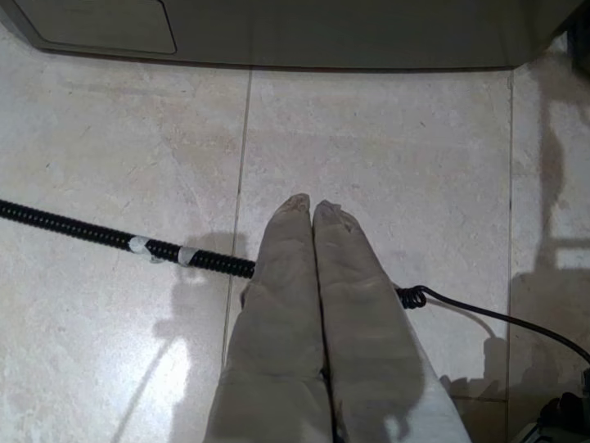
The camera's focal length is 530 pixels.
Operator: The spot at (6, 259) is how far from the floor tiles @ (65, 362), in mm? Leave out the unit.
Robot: 143
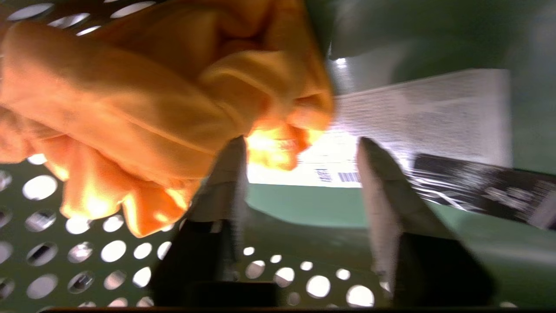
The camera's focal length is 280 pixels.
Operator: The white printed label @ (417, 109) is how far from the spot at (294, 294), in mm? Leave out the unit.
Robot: 177
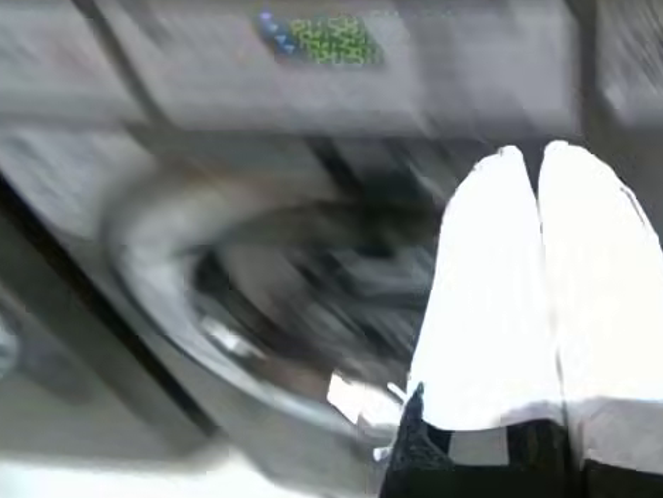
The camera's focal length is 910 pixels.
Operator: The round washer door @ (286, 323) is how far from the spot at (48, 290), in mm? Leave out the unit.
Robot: 276
